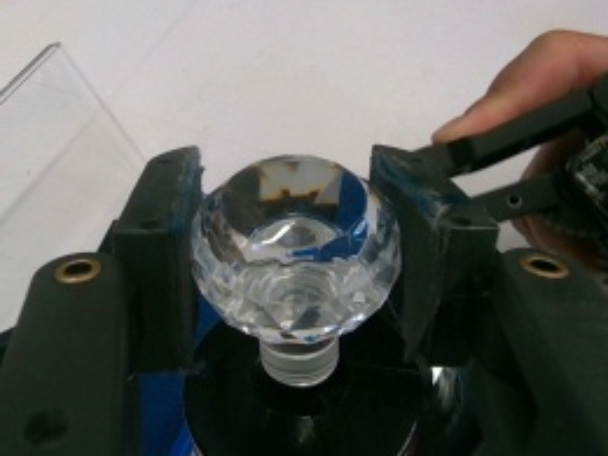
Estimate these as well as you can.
1. What does the crystal knob at [295, 237] measure across, in inches?
Approximately 1.4 in.
